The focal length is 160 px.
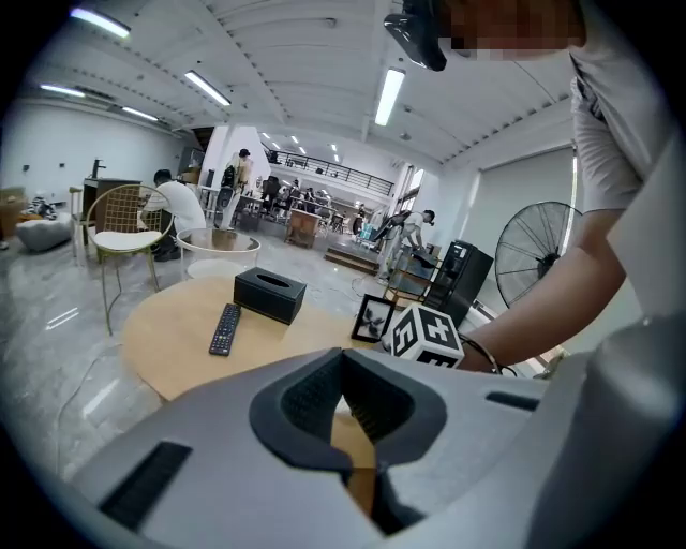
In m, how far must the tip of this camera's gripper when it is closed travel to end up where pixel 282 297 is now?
0.37

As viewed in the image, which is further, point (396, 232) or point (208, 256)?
point (396, 232)

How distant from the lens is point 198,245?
867 mm

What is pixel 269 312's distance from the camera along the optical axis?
45.4 centimetres

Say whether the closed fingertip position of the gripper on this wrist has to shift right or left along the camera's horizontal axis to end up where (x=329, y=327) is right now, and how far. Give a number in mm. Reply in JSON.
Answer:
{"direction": "left", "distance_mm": 48}

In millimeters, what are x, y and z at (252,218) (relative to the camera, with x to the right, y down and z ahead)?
(-2245, -1238, 3672)

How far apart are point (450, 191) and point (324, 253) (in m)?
2.98

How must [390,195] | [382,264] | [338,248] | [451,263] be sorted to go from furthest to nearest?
1. [390,195]
2. [338,248]
3. [382,264]
4. [451,263]

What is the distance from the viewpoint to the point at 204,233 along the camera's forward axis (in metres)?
1.02

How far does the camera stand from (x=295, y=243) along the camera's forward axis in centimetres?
364.9

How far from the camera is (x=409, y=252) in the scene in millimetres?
2570

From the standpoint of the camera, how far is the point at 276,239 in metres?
3.49

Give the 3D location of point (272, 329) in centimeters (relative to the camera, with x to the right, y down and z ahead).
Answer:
(-19.5, 17.7, 42.1)

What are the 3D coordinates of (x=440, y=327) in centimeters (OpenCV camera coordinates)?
(11.8, 7.3, 17.0)

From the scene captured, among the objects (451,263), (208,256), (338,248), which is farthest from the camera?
(338,248)

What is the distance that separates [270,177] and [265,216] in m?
1.05

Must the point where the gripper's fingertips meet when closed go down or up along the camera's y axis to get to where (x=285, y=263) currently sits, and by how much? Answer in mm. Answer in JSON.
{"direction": "up", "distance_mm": 114}

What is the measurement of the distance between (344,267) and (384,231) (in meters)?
1.00

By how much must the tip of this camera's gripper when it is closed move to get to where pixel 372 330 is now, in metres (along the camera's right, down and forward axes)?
(0.093, 0.155, 0.393)

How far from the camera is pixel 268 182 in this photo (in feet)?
12.39

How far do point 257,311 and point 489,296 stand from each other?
2355mm

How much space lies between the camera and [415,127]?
2.17 metres

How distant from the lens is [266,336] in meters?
0.39

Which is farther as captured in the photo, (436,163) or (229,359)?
(436,163)

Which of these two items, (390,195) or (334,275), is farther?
(390,195)

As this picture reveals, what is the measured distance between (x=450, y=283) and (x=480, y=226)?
127.2 cm

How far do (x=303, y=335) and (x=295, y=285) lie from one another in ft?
0.53
